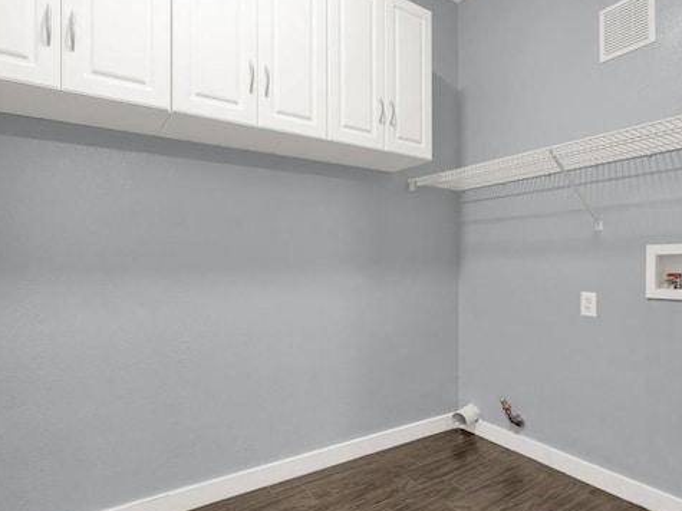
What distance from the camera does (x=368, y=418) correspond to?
2384mm

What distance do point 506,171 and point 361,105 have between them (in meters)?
0.87

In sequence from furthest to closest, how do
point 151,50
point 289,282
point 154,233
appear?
point 289,282 > point 154,233 > point 151,50

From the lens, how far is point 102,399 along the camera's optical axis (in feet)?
5.61

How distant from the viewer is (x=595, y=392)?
6.64ft

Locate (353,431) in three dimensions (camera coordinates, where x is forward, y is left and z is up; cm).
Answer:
(233, -7, -97)

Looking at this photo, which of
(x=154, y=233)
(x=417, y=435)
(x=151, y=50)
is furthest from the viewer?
(x=417, y=435)

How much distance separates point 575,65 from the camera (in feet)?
7.05

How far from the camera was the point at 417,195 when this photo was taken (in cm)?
261

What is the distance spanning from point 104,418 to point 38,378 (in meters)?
0.28

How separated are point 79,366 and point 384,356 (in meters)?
1.49

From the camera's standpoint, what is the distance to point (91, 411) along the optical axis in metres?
1.69

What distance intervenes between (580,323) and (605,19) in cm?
145

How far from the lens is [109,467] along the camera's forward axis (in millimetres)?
1715

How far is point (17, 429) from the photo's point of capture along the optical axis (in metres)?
1.57

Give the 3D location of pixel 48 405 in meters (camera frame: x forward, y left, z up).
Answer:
(1.62, 1.09, -0.56)

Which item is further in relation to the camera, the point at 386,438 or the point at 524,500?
the point at 386,438

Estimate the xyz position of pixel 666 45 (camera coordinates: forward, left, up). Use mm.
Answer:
(1795, -1372, 883)

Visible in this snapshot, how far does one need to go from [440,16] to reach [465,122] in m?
0.70

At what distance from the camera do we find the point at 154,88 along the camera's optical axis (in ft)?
5.09

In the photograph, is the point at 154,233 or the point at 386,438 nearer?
the point at 154,233

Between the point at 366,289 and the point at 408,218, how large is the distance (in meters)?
0.52

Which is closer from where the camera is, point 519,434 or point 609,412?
point 609,412
